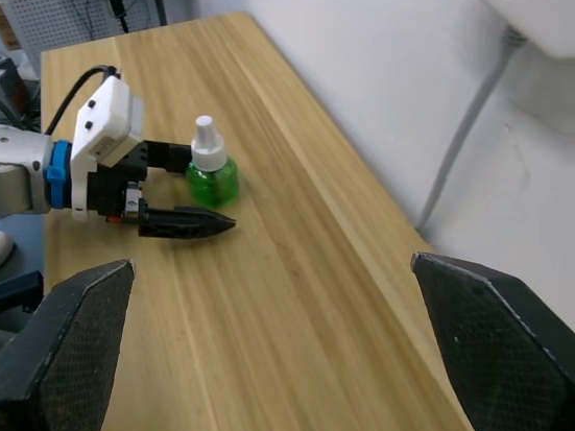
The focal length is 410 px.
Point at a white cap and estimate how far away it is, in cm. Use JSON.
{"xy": [210, 156], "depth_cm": 33.0}
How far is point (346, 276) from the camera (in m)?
0.300
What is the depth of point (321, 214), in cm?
33.5
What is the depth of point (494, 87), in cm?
24.3
